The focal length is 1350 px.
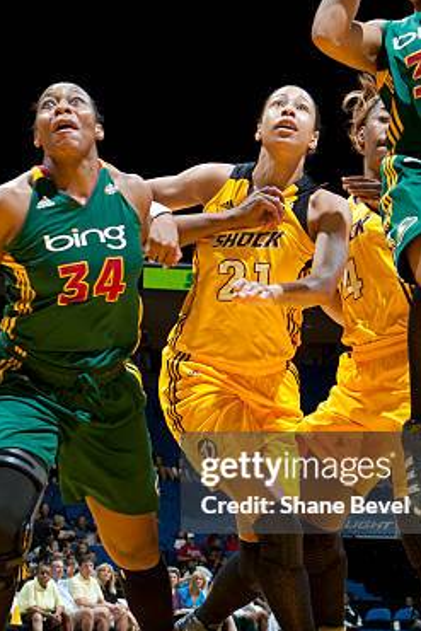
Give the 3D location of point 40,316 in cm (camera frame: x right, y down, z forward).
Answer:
(-57, 0, 453)

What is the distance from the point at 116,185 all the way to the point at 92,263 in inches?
14.3

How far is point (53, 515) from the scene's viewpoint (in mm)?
19895

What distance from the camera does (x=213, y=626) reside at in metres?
5.54

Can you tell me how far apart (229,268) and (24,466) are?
1447mm

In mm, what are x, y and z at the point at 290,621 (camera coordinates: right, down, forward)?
(289, 1103, 4873)

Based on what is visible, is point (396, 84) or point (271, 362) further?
point (271, 362)

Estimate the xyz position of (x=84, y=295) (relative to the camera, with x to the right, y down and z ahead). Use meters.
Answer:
(-0.42, -0.07, 4.53)

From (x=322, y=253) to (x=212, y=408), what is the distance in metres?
0.75

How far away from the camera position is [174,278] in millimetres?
21956

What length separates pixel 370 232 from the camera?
5.85m

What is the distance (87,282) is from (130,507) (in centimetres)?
77

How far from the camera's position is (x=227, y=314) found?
5357 mm

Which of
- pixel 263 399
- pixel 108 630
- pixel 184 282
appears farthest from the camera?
pixel 184 282

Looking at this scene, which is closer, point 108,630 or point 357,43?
point 357,43

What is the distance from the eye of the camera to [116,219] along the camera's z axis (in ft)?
15.3

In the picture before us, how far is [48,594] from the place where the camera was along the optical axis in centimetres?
1545

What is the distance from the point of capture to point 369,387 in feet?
18.5

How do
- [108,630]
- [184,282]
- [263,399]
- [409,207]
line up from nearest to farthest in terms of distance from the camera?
[409,207] < [263,399] < [108,630] < [184,282]

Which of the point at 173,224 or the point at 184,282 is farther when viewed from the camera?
the point at 184,282

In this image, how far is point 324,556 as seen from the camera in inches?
216

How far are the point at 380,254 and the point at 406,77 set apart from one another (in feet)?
4.82

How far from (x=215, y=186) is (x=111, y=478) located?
1.57 meters
